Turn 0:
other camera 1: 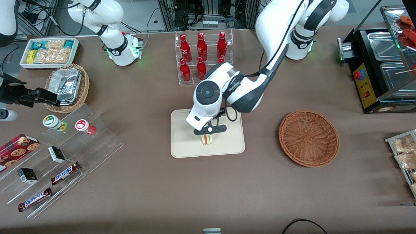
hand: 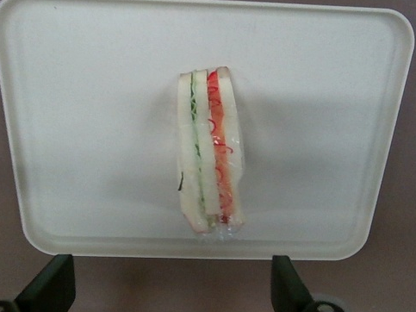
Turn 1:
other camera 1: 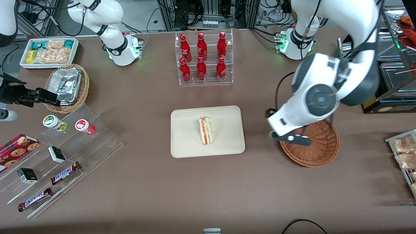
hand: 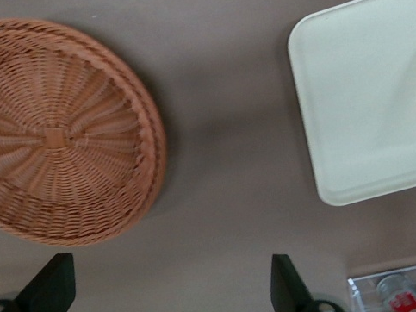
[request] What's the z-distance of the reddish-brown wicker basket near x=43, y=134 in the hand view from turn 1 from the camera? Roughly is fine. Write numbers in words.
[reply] four hundred thirty-three millimetres
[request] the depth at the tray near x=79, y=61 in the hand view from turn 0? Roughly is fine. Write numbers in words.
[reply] three hundred six millimetres
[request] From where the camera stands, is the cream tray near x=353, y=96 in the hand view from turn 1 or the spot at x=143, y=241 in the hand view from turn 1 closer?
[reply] the cream tray near x=353, y=96 in the hand view from turn 1
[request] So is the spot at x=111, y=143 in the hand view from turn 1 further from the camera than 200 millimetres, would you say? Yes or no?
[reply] yes
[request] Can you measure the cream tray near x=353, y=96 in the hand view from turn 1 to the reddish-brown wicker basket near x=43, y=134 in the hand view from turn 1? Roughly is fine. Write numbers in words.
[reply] four hundred four millimetres
